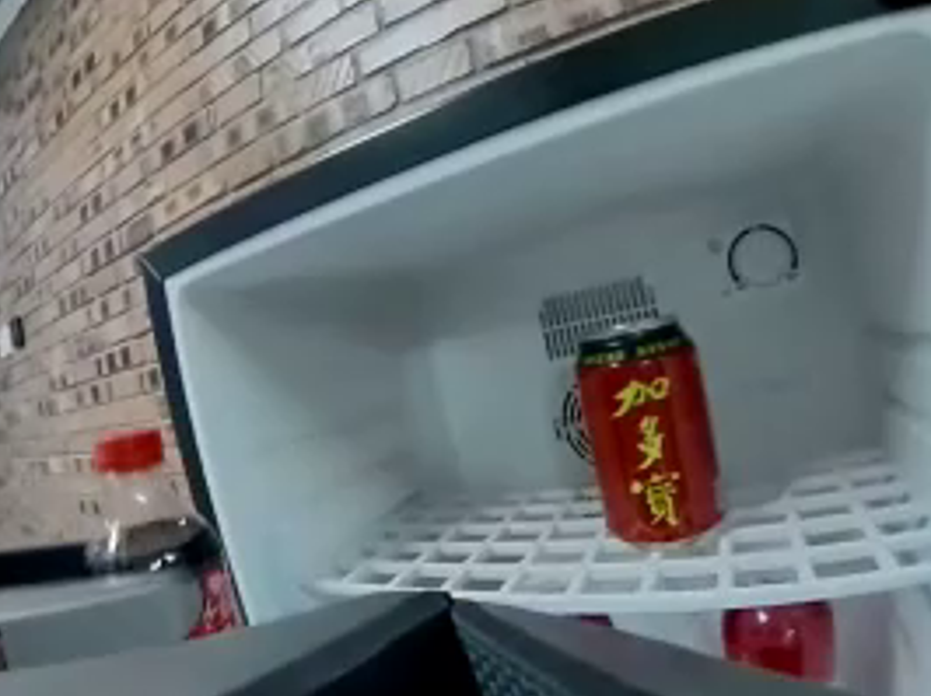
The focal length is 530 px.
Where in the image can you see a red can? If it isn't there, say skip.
(642, 438)
